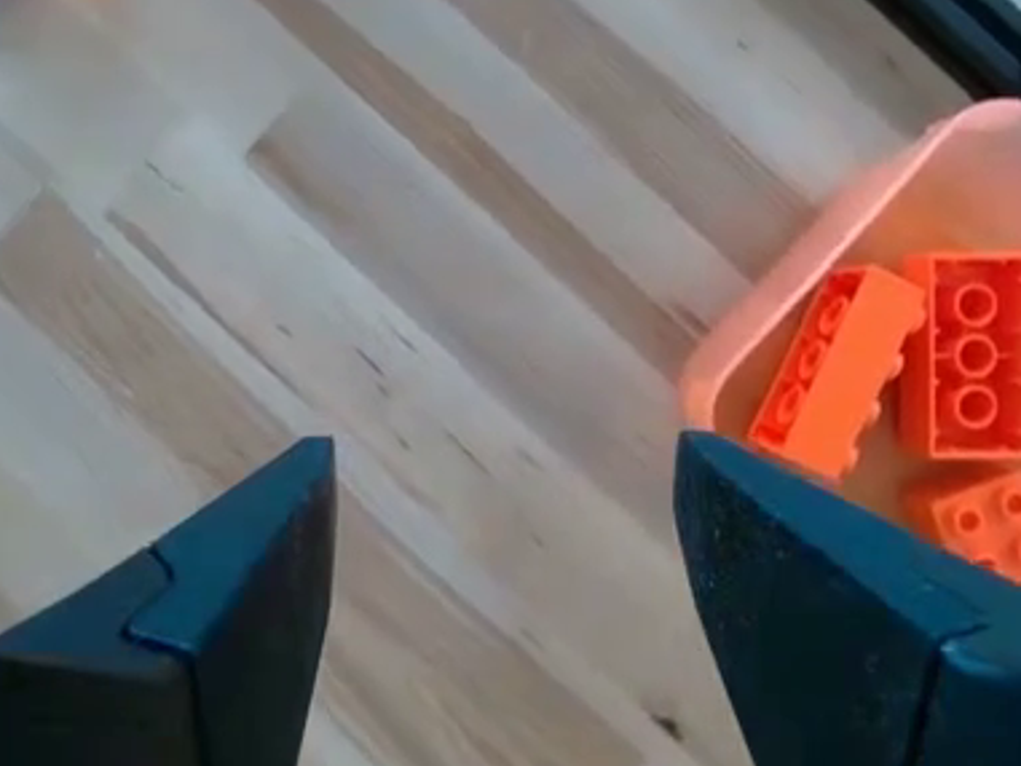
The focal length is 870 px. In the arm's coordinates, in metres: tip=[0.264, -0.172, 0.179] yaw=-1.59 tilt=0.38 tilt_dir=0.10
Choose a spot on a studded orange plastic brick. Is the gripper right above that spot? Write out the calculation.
Studded orange plastic brick: pixel (966, 408)
Going straight down, the gripper lands at: (491, 385)
Gap right in the image ≈ 0.153 m
Gap up in the image ≈ -0.006 m
Image right, in the arm's axes = (cos(yaw), sin(yaw)) = (cos(-1.59), sin(-1.59)) = (-0.019, -1.000)
Image up, in the arm's axes = (-sin(yaw), cos(yaw)) = (1.000, -0.019)
Move = gap right · image right + gap up · image up = 0.153 · (-0.019, -1.000) + (-0.006) · (1.000, -0.019) = (-0.009, -0.153) m
Target = tip + move = (0.264, -0.172) + (-0.009, -0.153) = (0.255, -0.325) m
Distance to move = √((-0.009)² + (-0.153)²) = 0.153 m
Lined up (within 0.02 m)? 0.153 ≥ 0.02, so no
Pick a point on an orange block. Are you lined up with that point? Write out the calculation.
Orange block: pixel (840, 362)
Going straight down, the gripper lands at: (491, 385)
Gap right in the image ≈ 0.106 m
Gap up in the image ≈ 0.009 m
Image right, in the arm's axes = (cos(yaw), sin(yaw)) = (cos(-1.59), sin(-1.59)) = (-0.019, -1.000)
Image up, in the arm's axes = (-sin(yaw), cos(yaw)) = (1.000, -0.019)
Move = gap right · image right + gap up · image up = 0.106 · (-0.019, -1.000) + 0.009 · (1.000, -0.019) = (0.007, -0.106) m
Target = tip + move = (0.264, -0.172) + (0.007, -0.106) = (0.271, -0.278) m
Distance to move = √(0.007² + (-0.106)²) = 0.106 m
Lined up (within 0.02 m)? 0.106 ≥ 0.02, so no
